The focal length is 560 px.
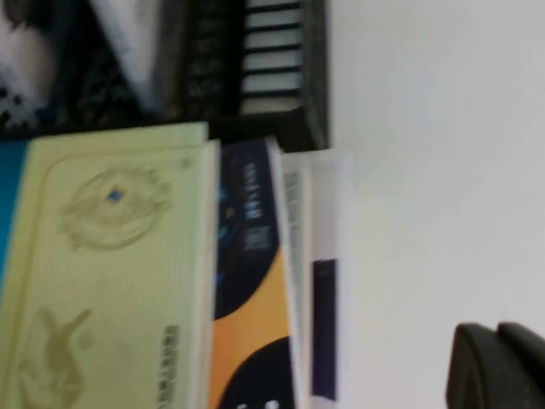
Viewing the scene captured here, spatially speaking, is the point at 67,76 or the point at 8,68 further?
the point at 67,76

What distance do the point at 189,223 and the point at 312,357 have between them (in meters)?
0.105

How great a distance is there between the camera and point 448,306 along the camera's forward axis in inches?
14.27

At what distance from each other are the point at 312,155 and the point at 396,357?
0.466ft

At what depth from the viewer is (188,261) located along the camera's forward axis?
0.292 m

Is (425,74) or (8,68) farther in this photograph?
(425,74)

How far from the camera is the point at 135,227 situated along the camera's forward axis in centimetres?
30.8

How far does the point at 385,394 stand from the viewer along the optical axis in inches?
13.71

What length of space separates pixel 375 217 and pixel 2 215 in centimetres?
24.4

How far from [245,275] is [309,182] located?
0.074 meters

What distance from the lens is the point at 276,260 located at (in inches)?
11.60

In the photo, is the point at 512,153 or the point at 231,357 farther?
the point at 512,153

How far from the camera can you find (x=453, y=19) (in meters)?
0.461

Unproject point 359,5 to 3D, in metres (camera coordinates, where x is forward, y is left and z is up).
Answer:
(0.490, -0.076, 0.172)

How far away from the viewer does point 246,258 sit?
299 mm

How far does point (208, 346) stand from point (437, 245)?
0.596 feet

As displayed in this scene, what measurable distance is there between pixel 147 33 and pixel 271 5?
0.120 m

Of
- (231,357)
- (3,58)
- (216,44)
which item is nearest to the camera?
(231,357)

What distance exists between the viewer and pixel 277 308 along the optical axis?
283mm

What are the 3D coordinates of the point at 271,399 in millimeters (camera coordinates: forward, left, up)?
(265, 0, -93)

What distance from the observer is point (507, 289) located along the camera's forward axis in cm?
35.9

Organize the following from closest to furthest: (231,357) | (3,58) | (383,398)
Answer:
(231,357) → (383,398) → (3,58)

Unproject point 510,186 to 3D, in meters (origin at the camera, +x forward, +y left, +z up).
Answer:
(0.389, -0.164, 0.013)
